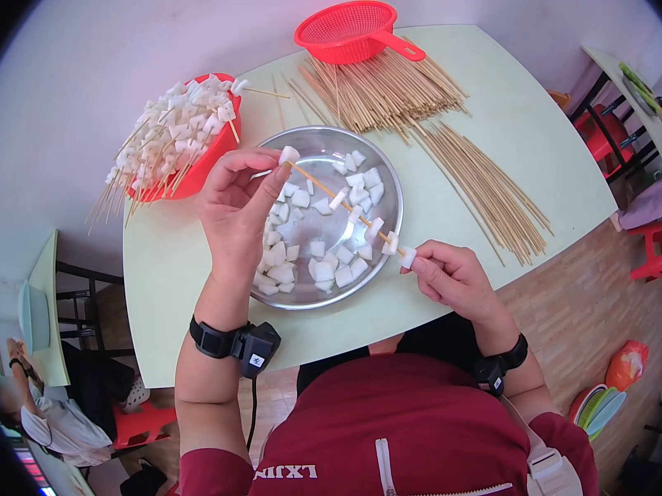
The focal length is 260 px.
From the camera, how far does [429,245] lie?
0.25 meters

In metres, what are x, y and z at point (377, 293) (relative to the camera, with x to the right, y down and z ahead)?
(0.057, 0.056, 0.305)

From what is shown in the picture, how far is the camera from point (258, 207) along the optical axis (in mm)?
203

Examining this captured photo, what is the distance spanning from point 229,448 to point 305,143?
40.7 centimetres

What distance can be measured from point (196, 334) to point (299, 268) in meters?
0.16

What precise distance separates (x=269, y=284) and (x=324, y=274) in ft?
0.23

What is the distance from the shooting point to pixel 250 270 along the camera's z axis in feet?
0.75

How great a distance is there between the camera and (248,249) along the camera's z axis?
211 millimetres

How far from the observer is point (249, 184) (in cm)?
24.5

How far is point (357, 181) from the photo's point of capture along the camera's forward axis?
1.103ft

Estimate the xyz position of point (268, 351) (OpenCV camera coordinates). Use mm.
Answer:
(-65, 107, 242)

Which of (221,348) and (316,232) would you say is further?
(316,232)

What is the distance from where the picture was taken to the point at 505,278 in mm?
283

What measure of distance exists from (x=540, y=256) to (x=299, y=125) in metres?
0.43

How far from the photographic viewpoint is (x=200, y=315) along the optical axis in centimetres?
23.3

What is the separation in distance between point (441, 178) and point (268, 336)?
303 millimetres

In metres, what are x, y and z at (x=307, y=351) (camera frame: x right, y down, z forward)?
(-0.030, 0.131, 0.303)

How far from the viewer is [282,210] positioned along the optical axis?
0.35 m

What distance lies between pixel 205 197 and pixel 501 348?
35.9 centimetres
